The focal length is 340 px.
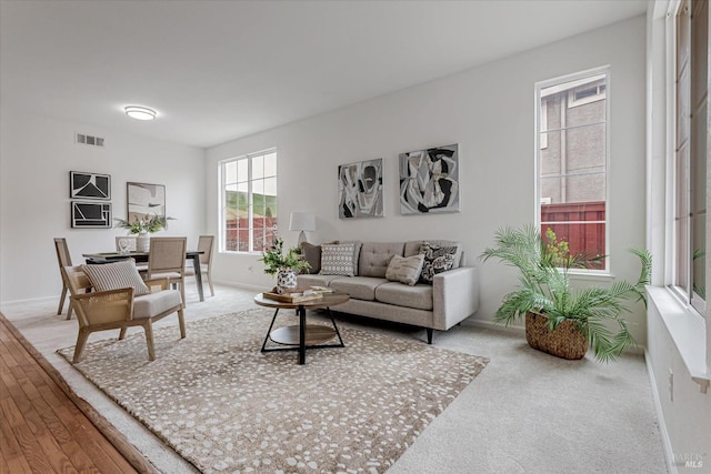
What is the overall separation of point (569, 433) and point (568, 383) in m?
0.65

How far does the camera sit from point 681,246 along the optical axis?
206cm

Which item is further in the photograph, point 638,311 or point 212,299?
point 212,299

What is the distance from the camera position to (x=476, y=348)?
2.99m

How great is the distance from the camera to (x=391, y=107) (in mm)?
4383

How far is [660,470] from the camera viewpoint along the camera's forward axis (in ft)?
4.74

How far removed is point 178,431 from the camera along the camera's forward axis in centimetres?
173

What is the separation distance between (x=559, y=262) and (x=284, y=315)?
117 inches

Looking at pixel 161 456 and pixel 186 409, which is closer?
pixel 161 456

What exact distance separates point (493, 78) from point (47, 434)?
4458 millimetres

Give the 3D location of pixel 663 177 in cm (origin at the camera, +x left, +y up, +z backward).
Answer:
(-208, 41, -231)

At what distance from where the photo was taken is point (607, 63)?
3016mm

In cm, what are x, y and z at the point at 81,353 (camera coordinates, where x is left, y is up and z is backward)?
(213, -91, -266)

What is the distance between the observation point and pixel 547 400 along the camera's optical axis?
205cm

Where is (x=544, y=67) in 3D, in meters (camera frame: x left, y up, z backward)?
(-1.84, 1.65, -3.32)

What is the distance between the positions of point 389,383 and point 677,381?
1450mm

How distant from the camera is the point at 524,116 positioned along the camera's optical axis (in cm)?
341

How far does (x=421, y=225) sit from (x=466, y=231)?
55 centimetres

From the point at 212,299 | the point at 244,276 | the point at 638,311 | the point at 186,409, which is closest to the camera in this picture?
the point at 186,409

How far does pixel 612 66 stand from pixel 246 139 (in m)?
5.44

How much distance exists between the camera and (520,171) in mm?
3426

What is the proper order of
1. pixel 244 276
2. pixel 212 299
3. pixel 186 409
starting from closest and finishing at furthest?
pixel 186 409
pixel 212 299
pixel 244 276

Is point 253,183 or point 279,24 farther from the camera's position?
point 253,183
